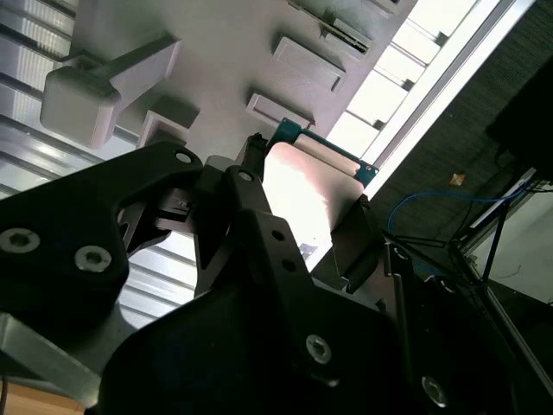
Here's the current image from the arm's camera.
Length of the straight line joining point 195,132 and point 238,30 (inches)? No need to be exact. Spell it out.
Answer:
four inches
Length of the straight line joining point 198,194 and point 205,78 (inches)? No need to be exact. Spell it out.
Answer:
eight inches
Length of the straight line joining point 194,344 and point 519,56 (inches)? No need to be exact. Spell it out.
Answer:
fifty-one inches
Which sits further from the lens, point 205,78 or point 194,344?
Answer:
point 205,78
